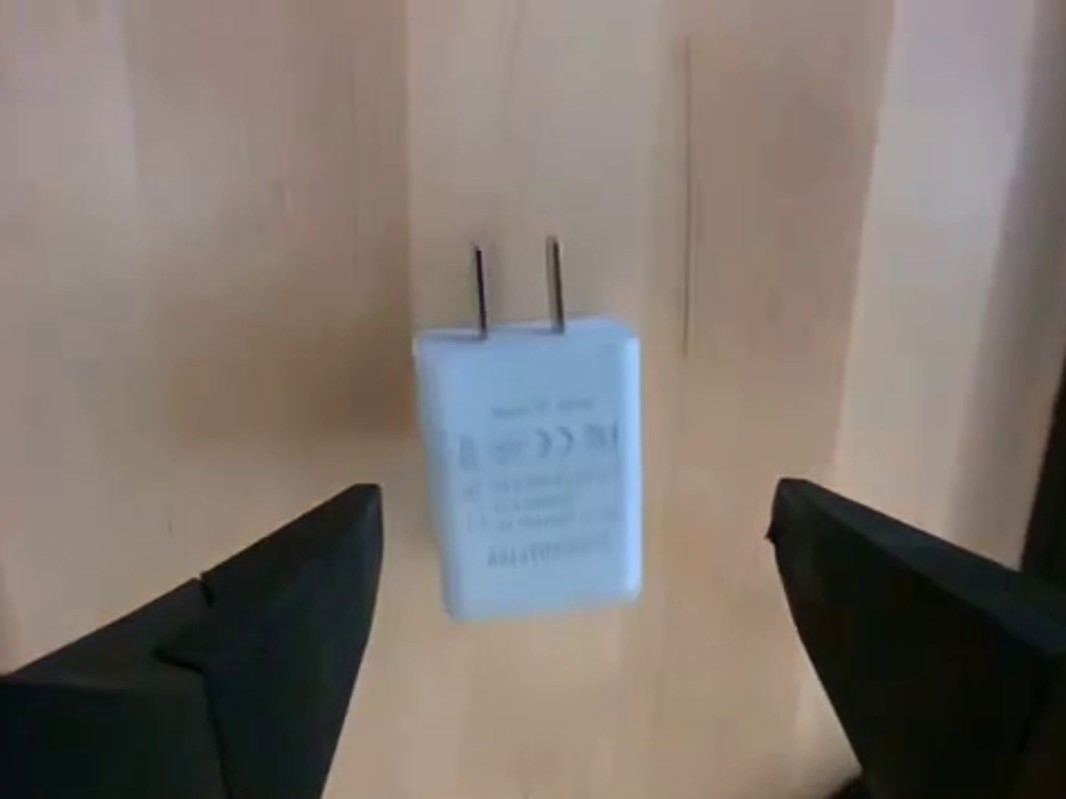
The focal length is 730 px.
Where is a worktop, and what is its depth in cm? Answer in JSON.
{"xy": [106, 294], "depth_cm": 12.7}
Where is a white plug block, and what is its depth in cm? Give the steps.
Location: (529, 504)
Endpoints: (428, 477), (642, 457)
Size in pixels = sqrt((642 - 428)**2 + (477 - 457)**2) = 215 px
True size ~ 3.6 cm
Depth = focal length * true size / size in pixels = 730 * 3.6 / 215 = 12.2 cm
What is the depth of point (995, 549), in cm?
17.6
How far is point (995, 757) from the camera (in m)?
0.064
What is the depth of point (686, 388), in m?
0.152
